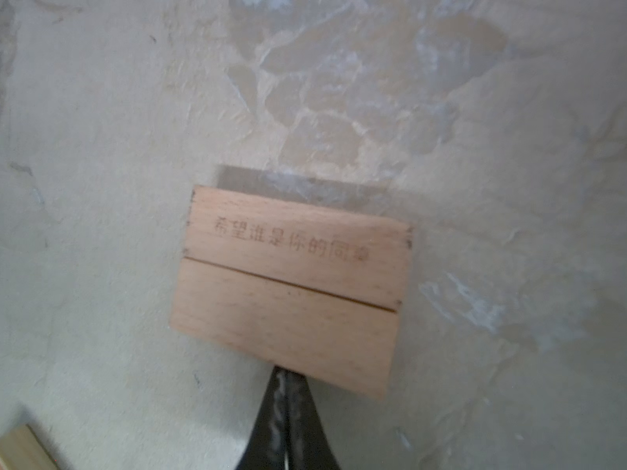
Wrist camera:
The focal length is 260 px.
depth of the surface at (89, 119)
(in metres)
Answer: 0.116
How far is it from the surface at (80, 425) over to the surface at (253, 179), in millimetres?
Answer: 133
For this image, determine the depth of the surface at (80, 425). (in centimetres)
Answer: 11.3
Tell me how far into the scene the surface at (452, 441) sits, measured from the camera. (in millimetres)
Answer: 91
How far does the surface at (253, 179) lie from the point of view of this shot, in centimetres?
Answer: 10.3
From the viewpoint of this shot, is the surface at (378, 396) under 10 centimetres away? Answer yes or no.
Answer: Yes
